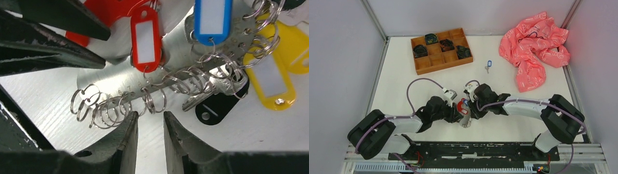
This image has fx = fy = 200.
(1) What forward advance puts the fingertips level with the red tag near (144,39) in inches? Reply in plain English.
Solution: Close to 1.6 in.
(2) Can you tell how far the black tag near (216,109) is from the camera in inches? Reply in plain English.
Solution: It's 5.8 in away.
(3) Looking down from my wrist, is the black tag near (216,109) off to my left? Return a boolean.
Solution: False
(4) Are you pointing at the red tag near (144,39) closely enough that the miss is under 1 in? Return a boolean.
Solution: False
